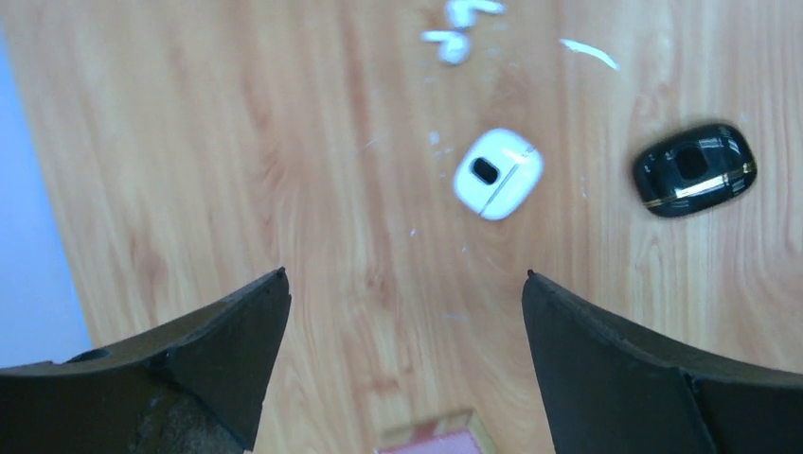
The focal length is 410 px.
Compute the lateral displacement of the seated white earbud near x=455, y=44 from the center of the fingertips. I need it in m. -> It comes to 0.030 meters to the right.
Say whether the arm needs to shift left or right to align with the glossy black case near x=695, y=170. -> The answer is right.
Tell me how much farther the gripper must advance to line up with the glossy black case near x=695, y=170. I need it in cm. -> 7.5 centimeters or so.
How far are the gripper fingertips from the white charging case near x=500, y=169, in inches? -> Estimated at 5.0 inches.
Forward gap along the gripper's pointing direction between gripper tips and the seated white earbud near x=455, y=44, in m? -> I'd say 0.172 meters.
